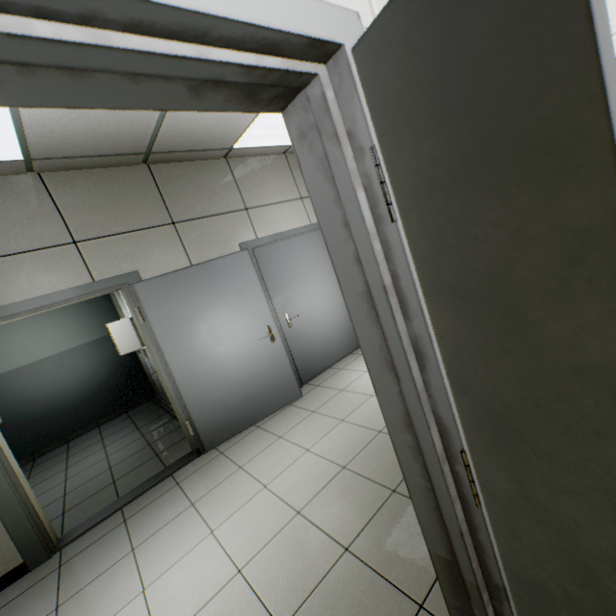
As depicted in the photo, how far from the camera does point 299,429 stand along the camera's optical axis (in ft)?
11.0

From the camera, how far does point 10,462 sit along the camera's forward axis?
2615 millimetres

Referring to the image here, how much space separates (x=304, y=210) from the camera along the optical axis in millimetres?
4793

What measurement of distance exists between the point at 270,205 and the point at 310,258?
38.0 inches

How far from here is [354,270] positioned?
86 cm

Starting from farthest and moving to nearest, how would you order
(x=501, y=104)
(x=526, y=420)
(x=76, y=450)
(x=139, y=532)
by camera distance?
1. (x=76, y=450)
2. (x=139, y=532)
3. (x=526, y=420)
4. (x=501, y=104)

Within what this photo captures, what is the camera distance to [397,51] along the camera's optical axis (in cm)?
58

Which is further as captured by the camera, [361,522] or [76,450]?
[76,450]

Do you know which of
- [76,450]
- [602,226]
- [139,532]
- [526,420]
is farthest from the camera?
[76,450]

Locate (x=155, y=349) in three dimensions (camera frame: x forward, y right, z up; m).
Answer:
(3.36, -1.66, -0.46)

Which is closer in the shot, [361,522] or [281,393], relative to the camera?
[361,522]

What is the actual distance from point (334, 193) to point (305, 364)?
3884mm

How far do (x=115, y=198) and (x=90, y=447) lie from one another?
4.17 m

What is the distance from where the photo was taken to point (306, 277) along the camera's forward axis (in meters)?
4.68

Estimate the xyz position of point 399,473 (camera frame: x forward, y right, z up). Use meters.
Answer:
(2.28, 0.68, -1.22)

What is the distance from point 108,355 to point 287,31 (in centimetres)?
709

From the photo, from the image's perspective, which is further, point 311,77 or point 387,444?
point 387,444

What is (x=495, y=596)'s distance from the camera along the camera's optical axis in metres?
0.90

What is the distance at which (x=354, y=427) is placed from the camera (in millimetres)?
3027

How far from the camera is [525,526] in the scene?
0.74 m

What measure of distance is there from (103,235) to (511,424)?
3.71 m

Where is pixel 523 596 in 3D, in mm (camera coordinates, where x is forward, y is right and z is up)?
(838, 585, -784)

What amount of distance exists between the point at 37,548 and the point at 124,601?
51.1 inches
